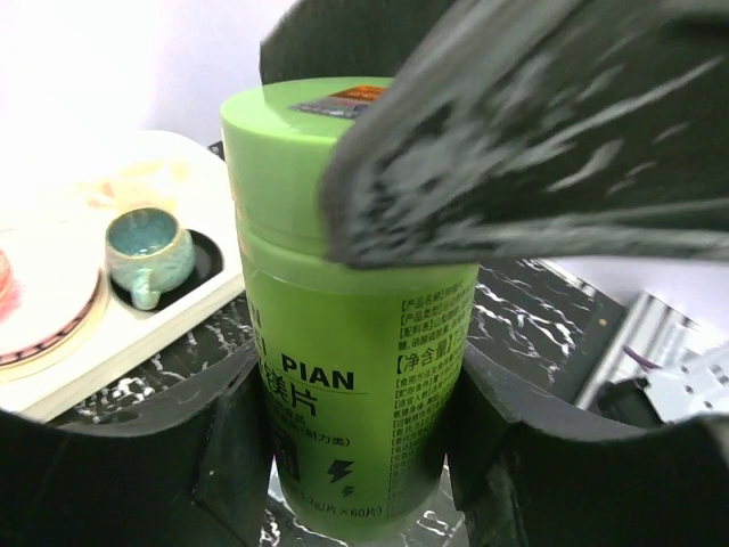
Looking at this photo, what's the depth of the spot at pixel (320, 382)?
9 cm.
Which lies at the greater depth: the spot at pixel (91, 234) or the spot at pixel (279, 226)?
The spot at pixel (91, 234).
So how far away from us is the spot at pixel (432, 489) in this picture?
12 cm.
